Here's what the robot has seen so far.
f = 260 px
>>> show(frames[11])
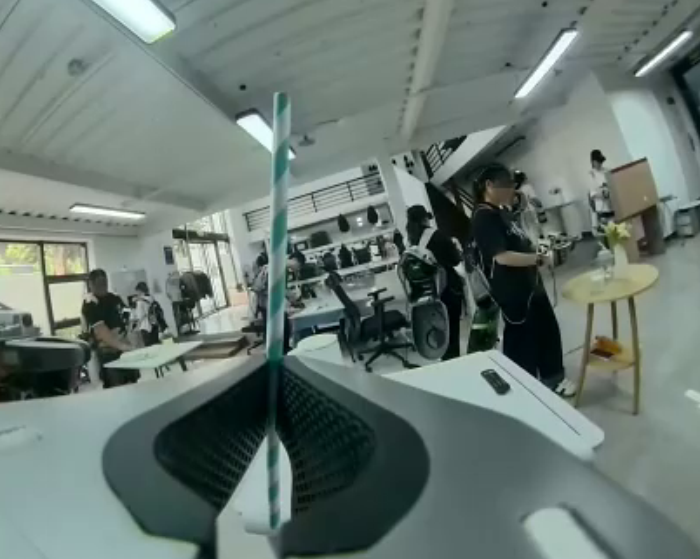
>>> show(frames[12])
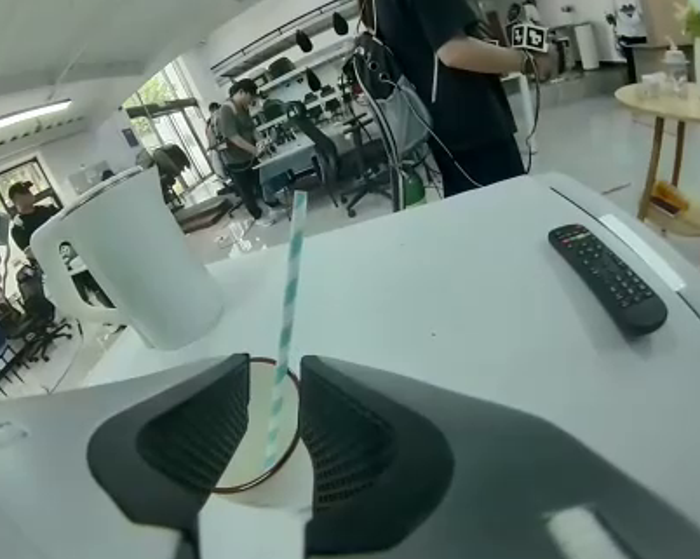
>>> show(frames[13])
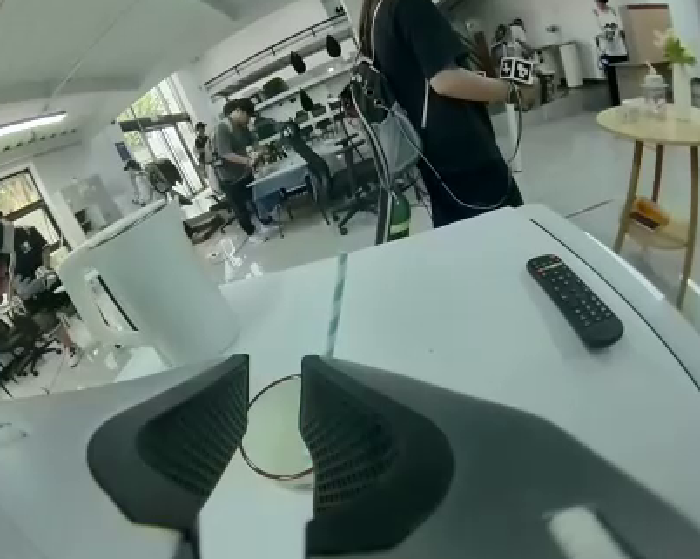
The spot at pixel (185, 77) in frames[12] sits 3.48 m from the camera.
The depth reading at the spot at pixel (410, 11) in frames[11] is 1.44 m.
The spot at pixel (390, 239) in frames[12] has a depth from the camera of 0.40 m.
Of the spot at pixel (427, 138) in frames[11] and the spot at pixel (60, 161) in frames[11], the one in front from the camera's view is the spot at pixel (60, 161) in frames[11].
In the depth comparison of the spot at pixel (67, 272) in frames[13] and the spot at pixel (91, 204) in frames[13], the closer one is the spot at pixel (67, 272) in frames[13].
